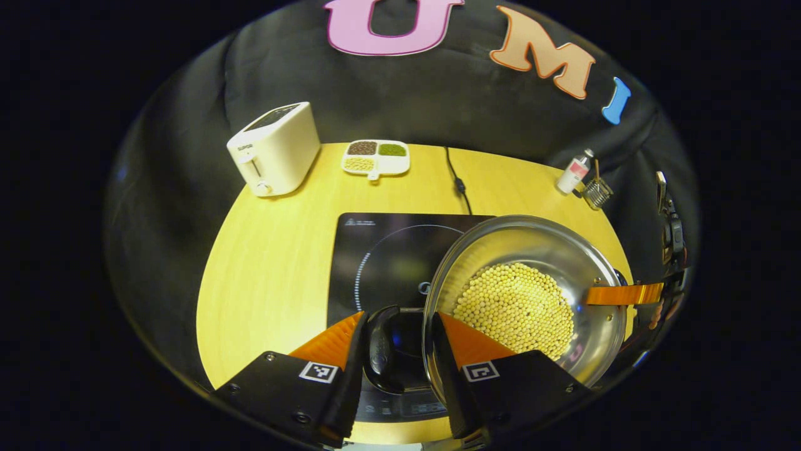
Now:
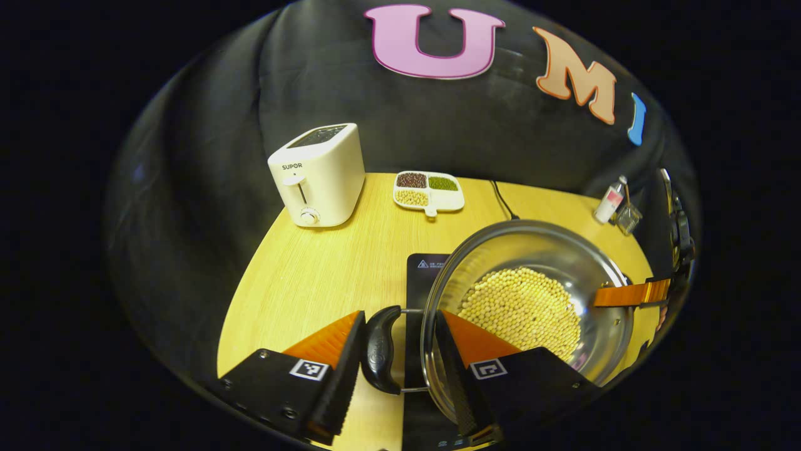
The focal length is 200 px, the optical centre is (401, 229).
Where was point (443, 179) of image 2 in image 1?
[394, 146]
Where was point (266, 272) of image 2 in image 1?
[232, 240]
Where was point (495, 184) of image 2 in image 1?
[447, 150]
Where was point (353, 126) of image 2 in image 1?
[305, 105]
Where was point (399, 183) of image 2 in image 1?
[350, 151]
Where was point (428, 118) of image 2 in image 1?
[378, 91]
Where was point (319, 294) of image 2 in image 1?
[272, 253]
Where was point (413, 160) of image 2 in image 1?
[366, 129]
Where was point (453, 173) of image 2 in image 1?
[404, 140]
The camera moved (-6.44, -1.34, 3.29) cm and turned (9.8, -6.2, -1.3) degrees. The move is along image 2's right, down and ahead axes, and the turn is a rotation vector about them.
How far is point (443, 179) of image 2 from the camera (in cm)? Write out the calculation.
Same point in image 1: (394, 146)
Lens distortion: too large to triangulate
Depth ≈ 46.8 cm
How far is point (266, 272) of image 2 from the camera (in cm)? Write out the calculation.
Same point in image 1: (232, 240)
Lens distortion: too large to triangulate
Depth ≈ 25.5 cm
